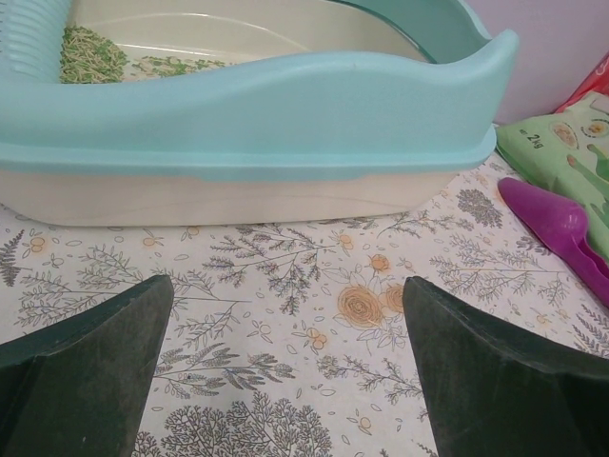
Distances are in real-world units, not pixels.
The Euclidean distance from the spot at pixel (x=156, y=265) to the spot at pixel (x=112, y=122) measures 11.7 centimetres.
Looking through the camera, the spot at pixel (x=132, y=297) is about 11.5 centimetres away.
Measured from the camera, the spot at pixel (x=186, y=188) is 28.4 centimetres away.
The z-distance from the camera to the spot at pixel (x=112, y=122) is 23.6 centimetres.
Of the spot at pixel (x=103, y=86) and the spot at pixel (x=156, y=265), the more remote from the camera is the spot at pixel (x=156, y=265).
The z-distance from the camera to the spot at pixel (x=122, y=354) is 10.5 centimetres.
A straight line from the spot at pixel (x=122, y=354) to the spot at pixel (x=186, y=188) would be 19.2 centimetres long.
